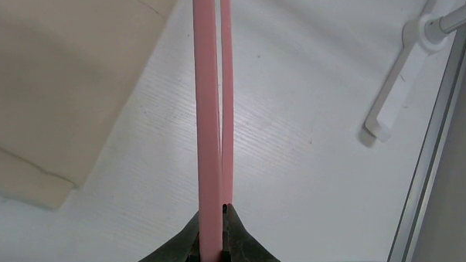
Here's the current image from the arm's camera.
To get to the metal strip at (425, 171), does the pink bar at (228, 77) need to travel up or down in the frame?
Down
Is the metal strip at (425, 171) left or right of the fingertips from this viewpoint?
Right
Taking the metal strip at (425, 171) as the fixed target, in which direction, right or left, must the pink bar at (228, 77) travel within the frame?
Right
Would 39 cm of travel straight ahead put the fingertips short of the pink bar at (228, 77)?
No
